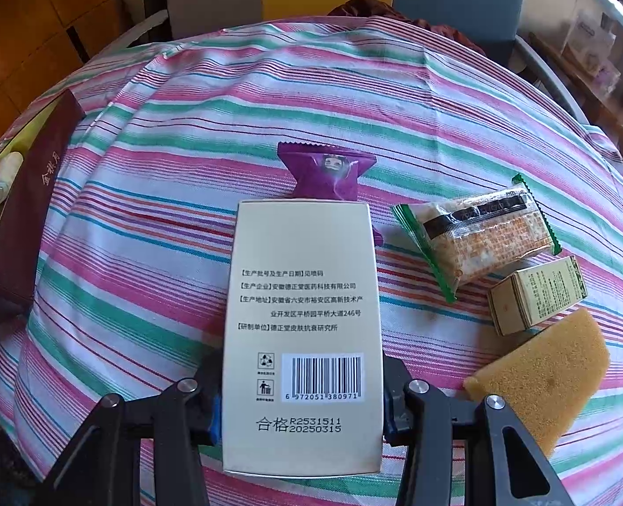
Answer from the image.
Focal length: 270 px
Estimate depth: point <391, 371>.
85 millimetres
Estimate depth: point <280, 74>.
213 millimetres
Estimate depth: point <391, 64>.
221 millimetres
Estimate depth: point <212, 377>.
79 millimetres
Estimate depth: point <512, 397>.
74 millimetres
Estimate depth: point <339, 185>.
127 millimetres
